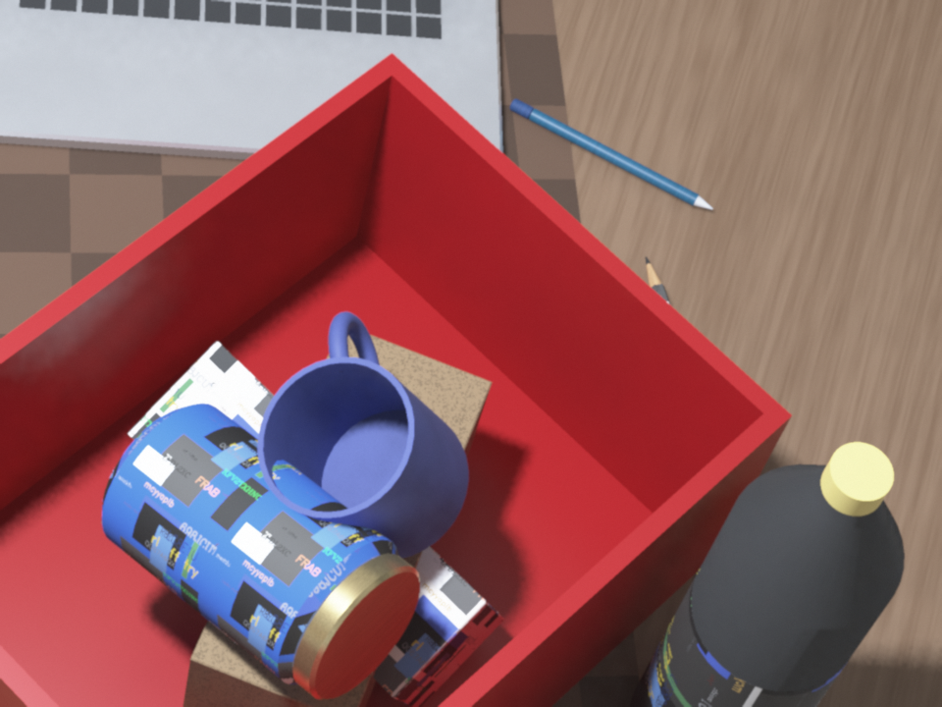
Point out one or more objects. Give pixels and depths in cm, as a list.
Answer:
- jar (258, 552): 129.6 cm
- bottle (784, 589): 125.0 cm

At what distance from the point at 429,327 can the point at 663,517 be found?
279mm

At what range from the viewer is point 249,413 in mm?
1425

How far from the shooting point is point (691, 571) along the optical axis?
4.944ft

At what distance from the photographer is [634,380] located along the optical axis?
57.50 inches

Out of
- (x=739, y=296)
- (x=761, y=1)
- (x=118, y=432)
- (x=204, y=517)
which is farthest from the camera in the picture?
(x=761, y=1)

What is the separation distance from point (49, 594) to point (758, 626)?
1.346 feet

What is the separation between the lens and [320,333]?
156.1 cm

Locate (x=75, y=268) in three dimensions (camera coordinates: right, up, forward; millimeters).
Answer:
(-233, 50, 1560)

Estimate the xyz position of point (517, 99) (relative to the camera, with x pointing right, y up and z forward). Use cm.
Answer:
(2.9, 15.9, 166.1)

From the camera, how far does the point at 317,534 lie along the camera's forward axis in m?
1.298

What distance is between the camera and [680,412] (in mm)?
1445

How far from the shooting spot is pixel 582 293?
144.5 cm

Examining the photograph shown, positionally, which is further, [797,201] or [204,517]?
[797,201]

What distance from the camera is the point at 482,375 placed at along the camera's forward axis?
61.55 inches

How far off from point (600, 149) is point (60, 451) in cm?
39.9

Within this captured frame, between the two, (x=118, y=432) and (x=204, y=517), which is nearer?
(x=204, y=517)

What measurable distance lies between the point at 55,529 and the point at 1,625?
65 mm
